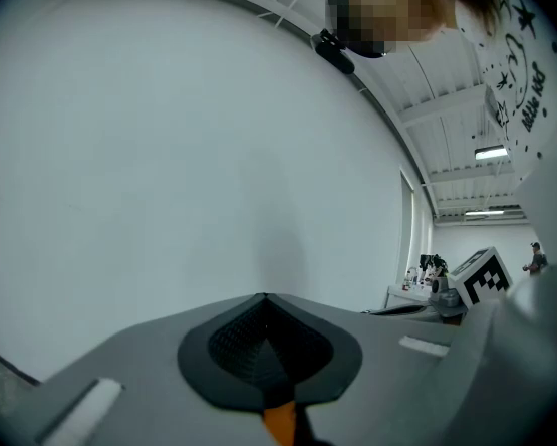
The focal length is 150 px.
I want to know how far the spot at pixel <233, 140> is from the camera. From the viewpoint of this photo, the spot at pixel <233, 140> is 52.5 centimeters away.
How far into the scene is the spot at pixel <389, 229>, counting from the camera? By my estimate, the spot at pixel <389, 229> is 129.2 centimeters from the camera.
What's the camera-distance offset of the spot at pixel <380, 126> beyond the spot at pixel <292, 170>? Along the optical axis, the spot at pixel <380, 126> is offset behind the spot at pixel <292, 170> by 75.2 centimeters.
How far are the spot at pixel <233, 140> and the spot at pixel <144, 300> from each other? As the crow flies, the spot at pixel <233, 140> to the spot at pixel <144, 300> is 64.8 centimeters.
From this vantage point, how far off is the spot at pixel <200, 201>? The spot at pixel <200, 201> has a depth from the camera of 45.9 centimeters.
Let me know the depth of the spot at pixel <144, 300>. The spot at pixel <144, 300> has a depth from the camera of 33.9 centimeters.
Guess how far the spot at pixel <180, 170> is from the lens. The camera is separated from the spot at pixel <180, 170> by 42.2 centimeters.
